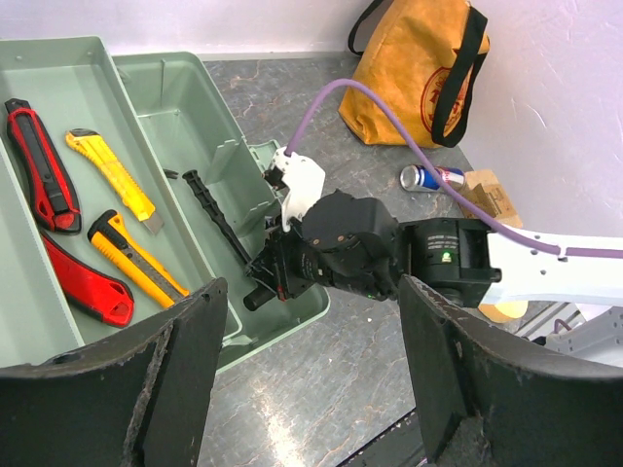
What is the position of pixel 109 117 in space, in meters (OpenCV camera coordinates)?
(-0.240, -0.135, 0.436)

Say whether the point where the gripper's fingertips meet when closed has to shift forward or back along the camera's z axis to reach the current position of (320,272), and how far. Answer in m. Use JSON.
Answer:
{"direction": "forward", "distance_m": 0.239}

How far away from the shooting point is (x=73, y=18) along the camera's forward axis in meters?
0.563

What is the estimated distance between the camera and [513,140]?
33.77 inches

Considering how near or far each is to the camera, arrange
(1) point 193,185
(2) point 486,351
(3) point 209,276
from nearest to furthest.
(2) point 486,351 → (3) point 209,276 → (1) point 193,185

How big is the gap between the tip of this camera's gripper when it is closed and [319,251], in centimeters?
16.4

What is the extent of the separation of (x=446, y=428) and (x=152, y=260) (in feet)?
1.144

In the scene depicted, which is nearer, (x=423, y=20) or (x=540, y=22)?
(x=423, y=20)

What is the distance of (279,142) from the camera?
699 millimetres

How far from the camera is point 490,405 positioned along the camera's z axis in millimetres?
71

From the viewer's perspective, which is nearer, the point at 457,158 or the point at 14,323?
the point at 14,323

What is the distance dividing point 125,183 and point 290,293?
8.35 inches

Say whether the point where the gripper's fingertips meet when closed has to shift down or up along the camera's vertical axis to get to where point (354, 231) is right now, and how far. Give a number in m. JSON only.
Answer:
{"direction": "up", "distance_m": 0.022}

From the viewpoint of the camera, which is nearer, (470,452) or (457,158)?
(470,452)

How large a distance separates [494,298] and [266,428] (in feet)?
1.103

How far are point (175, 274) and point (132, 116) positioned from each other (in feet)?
0.592

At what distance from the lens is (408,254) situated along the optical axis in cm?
35.6

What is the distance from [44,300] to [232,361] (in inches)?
7.23

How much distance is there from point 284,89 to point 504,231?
0.573 meters

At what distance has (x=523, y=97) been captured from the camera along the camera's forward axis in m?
0.819

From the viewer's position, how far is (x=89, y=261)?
0.367 meters

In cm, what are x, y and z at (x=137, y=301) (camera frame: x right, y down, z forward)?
(-17.5, 6.5, 36.9)

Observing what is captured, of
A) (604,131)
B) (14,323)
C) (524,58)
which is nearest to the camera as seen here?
(14,323)

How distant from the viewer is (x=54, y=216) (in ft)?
1.169

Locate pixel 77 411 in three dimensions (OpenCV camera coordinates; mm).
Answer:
(-36, 26, 56)

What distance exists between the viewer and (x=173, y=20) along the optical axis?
642 millimetres

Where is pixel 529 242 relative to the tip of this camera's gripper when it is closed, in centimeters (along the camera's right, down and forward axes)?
(17.7, -1.3, 16.4)
